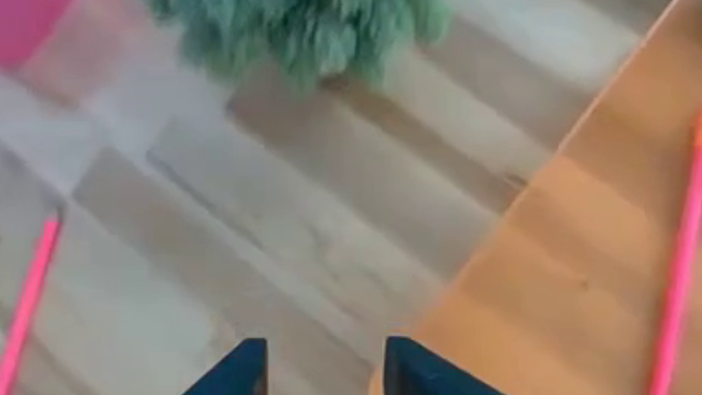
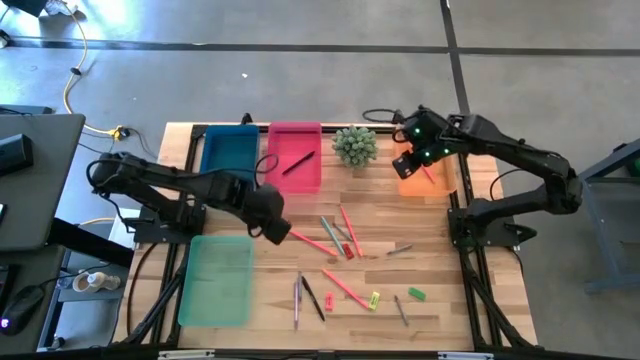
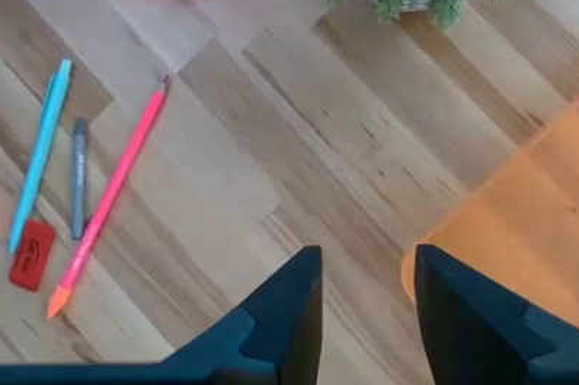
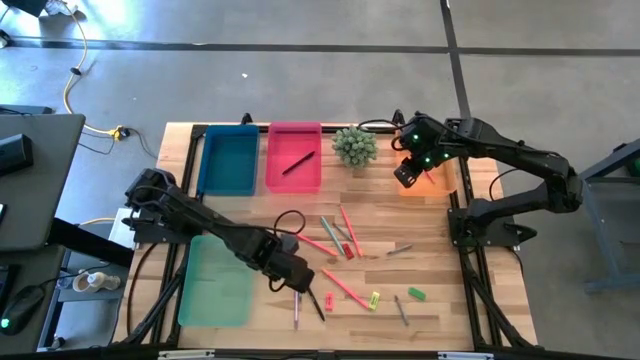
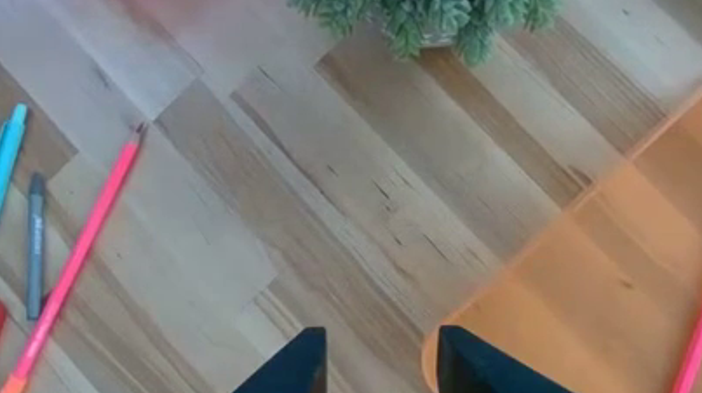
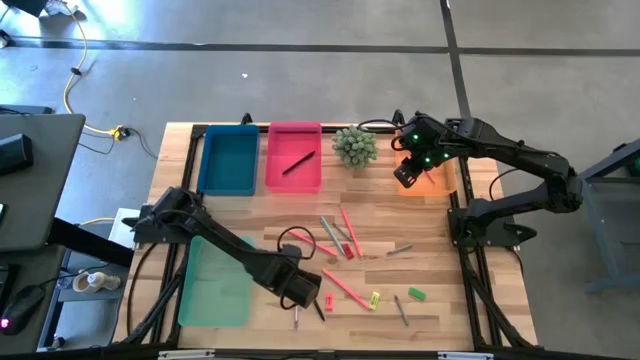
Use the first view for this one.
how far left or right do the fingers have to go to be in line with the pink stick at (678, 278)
Right: 18.8 centimeters
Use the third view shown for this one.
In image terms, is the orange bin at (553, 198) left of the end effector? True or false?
False
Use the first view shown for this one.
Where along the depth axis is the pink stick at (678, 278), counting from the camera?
~29.1 centimeters
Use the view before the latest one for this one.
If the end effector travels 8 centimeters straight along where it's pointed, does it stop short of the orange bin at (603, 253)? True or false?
True
